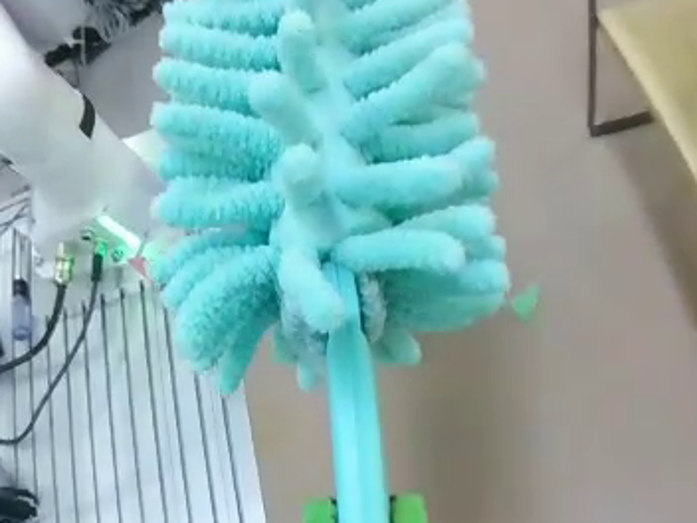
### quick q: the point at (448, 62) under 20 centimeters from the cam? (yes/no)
yes

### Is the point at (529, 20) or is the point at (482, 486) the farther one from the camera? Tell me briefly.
The point at (529, 20) is more distant.

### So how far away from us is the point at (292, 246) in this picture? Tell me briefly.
The depth is 13.8 centimeters.

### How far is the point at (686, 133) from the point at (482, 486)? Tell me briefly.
Around 29.6 centimeters.

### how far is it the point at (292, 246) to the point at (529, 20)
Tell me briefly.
Roughly 66.8 centimeters in a straight line.

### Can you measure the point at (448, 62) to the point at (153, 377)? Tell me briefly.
Straight line: 73.6 centimeters.

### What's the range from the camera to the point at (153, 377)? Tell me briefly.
Around 81.1 centimeters.

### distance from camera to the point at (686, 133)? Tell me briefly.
Its depth is about 42.6 centimeters.

